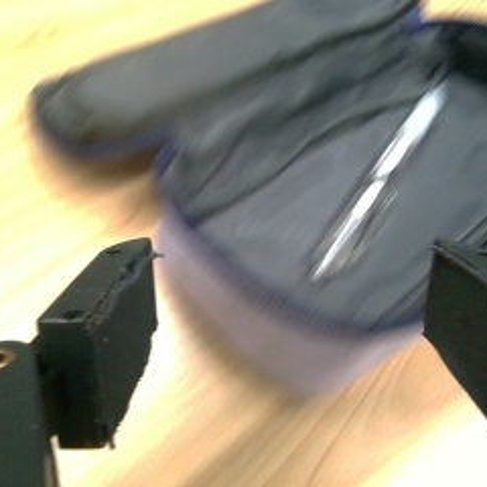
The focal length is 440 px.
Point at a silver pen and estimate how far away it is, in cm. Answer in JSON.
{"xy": [337, 252], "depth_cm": 19.5}
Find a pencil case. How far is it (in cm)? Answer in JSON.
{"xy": [270, 98], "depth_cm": 20.5}
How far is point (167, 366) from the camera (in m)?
0.161
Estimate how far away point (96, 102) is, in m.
0.197
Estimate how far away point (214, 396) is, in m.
0.156
